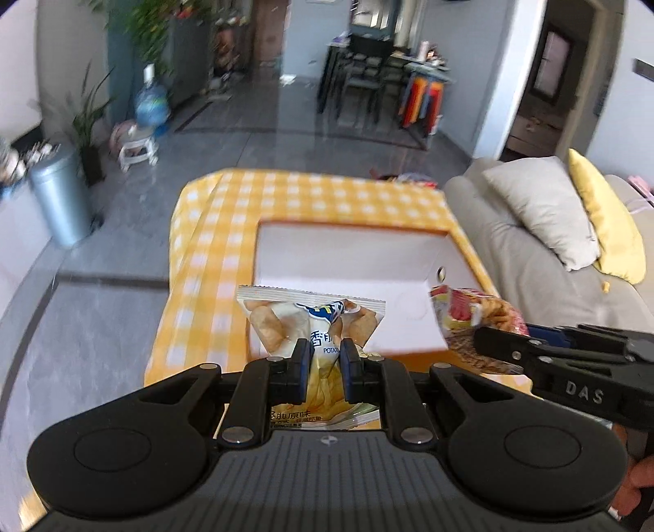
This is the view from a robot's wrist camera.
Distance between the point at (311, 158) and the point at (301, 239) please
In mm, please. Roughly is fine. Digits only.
1562
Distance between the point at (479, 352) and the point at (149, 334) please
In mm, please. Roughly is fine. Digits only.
897
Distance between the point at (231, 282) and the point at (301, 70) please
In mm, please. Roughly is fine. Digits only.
4656
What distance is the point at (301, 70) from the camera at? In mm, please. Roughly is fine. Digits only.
3899
